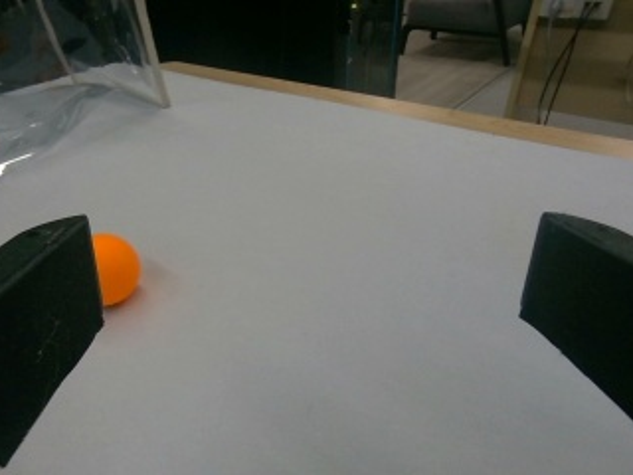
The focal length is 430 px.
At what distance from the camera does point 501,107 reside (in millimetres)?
2514

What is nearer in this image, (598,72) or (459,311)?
(459,311)

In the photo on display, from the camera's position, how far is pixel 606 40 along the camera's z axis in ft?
4.269

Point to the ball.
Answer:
[115, 268]

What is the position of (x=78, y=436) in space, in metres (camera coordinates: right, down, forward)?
(-0.101, 0.085, 0.173)

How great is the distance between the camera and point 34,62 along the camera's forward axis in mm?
381

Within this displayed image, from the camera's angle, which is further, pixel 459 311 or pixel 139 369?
pixel 459 311

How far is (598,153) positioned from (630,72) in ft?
3.781

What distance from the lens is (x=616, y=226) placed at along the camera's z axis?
29.8 centimetres

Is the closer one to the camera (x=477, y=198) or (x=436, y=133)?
(x=477, y=198)

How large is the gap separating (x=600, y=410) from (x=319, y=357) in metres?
0.120

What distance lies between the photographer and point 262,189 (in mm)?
341

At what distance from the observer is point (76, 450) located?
6.60 inches

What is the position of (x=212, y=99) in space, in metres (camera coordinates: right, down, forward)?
(-0.130, -0.171, 0.525)

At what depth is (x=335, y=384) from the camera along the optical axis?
0.196 meters

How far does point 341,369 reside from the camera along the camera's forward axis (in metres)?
0.204

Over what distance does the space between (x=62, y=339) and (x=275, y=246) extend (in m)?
0.209

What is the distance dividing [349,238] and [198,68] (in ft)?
1.773
